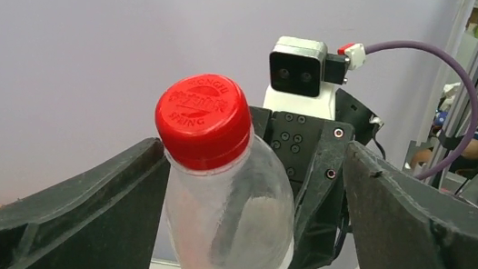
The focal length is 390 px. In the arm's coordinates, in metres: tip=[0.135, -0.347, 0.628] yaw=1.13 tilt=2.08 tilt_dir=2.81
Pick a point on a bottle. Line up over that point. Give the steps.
Bottle: pixel (229, 202)
Where the gripper would land: (248, 163)
Offset right in the picture ≈ -0.005 m
Offset up in the picture ≈ -0.011 m
Picture right, in the arm's axes = (cos(yaw), sin(yaw)) = (cos(1.13), sin(1.13)) = (0.427, 0.904)
Picture up, in the arm's axes = (-sin(yaw), cos(yaw)) = (-0.904, 0.427)
Move = offset right × picture right + offset up × picture up = -0.005 × (0.427, 0.904) + (-0.011) × (-0.904, 0.427) = (0.008, -0.009) m
New position = tip + move = (0.135, -0.347) + (0.008, -0.009) = (0.143, -0.356) m
Distance to move = √(0.008² + (-0.009)²) = 0.012 m
Lined up already (within 0.02 m)? 0.012 < 0.02, so yes
